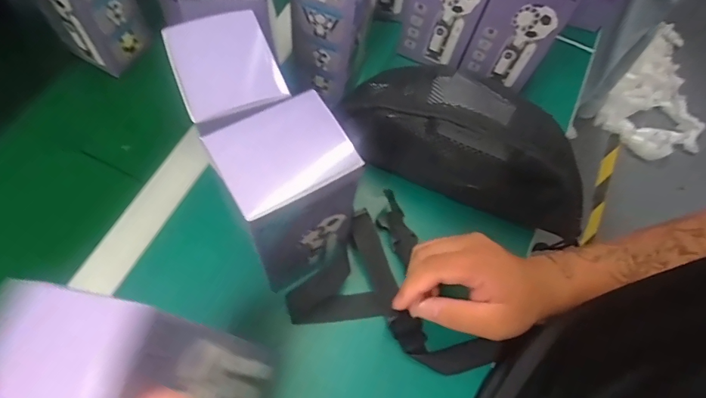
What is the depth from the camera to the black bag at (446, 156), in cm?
43.3
